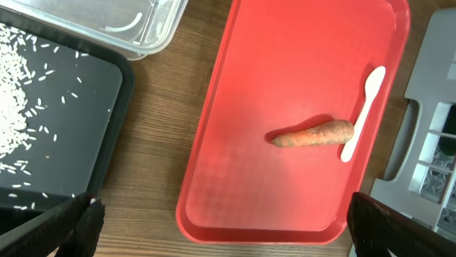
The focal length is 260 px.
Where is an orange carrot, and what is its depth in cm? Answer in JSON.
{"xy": [333, 133], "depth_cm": 35.5}
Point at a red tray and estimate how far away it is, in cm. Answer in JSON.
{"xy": [318, 23], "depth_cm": 35.0}
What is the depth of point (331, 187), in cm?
41.1
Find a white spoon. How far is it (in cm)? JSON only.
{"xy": [376, 78], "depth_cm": 39.5}
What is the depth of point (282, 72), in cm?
34.0
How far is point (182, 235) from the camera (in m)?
0.323
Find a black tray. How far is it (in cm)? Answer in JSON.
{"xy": [68, 161], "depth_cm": 25.7}
